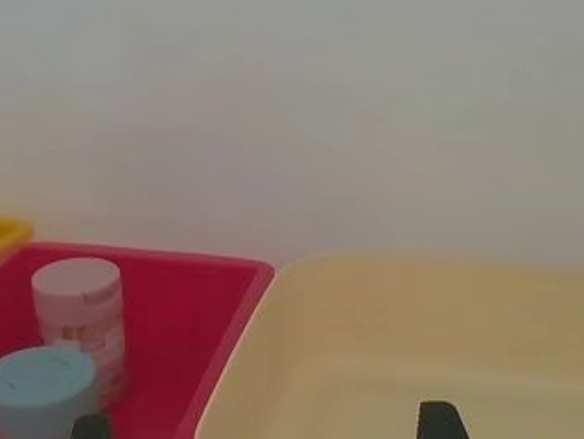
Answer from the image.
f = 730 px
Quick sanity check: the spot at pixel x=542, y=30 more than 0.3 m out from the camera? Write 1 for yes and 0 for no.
1
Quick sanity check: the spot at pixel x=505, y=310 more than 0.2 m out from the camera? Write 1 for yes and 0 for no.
1
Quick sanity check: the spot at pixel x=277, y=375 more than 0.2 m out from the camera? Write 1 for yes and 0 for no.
1
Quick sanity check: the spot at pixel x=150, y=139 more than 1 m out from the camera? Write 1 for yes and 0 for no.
0
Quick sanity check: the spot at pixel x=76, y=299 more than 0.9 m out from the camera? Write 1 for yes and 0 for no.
0
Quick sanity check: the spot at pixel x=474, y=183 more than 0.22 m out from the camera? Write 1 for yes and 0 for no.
1
